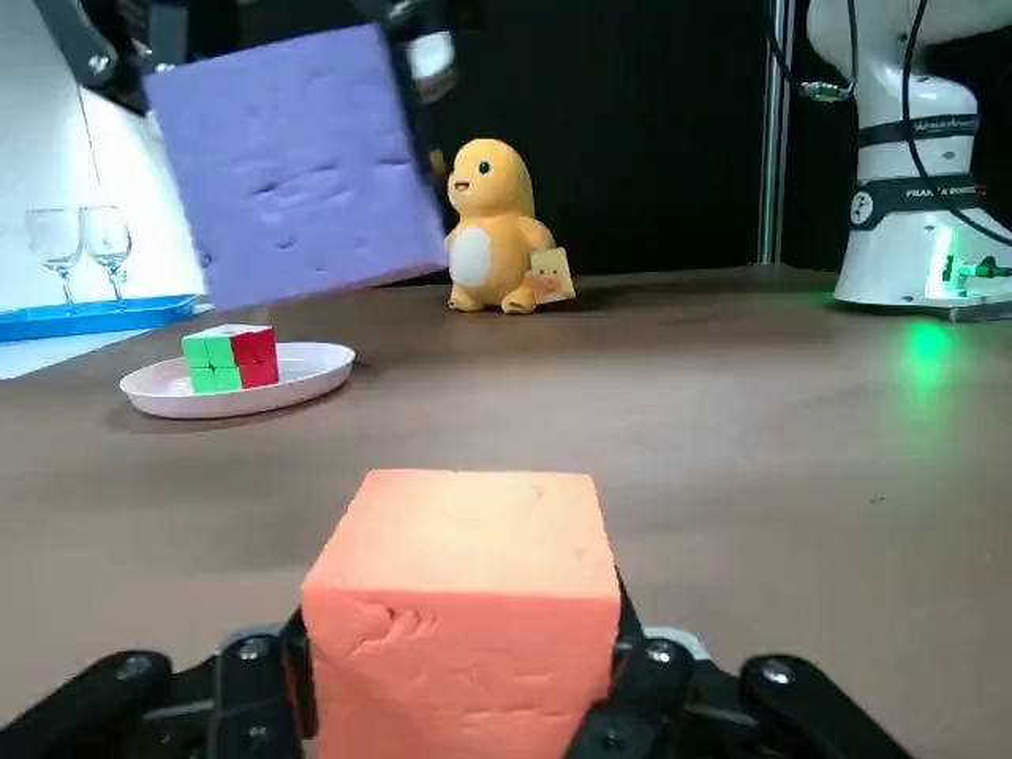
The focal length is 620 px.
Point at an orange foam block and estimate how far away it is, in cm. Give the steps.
Pixel: (462, 589)
Edge pixels: (304, 615), (617, 615)
Size in pixels = 617 - 304 = 313 px
True size ≈ 5.8 cm
Distance = focal length × true size / size in pixels = 620 × 5.8 / 313 = 11.5 cm
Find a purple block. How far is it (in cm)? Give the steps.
Pixel: (307, 198)
Edge pixels: (261, 47), (336, 290)
Size in pixels = √((336 - 261)² + (290 - 47)²) = 254 px
True size ≈ 7.8 cm
Distance = focal length × true size / size in pixels = 620 × 7.8 / 254 = 19.0 cm
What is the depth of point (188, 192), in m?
0.188
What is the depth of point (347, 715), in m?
0.120
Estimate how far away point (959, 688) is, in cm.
16.3
